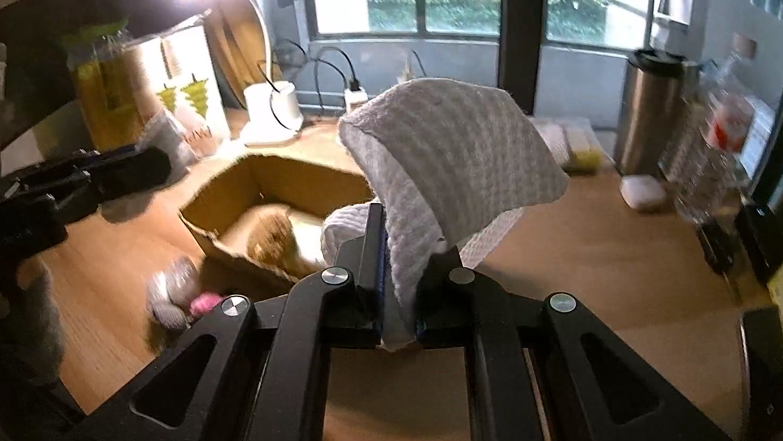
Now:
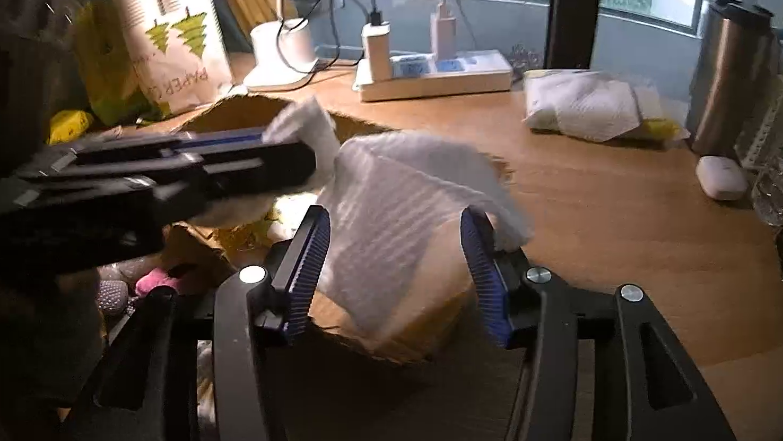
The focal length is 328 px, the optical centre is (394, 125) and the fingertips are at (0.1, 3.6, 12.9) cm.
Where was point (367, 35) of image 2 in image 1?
[350, 101]
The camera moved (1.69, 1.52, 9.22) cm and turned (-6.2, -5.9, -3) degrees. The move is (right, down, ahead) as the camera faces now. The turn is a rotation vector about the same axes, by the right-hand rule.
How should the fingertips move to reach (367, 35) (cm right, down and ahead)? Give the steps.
Match in image 1: (350, 101)
Lens distortion: too large to triangulate
Estimated depth ≈ 35.1 cm
Right of the camera ≈ -3.0 cm
Down from the camera ≈ -9.9 cm
Offset = (right, down, depth) - fingertips = (-3.0, -9.9, 35.1) - (0.1, 3.6, 12.9) = (-3.1, -13.5, 22.2) cm
Would closing now pinch that exact spot? no
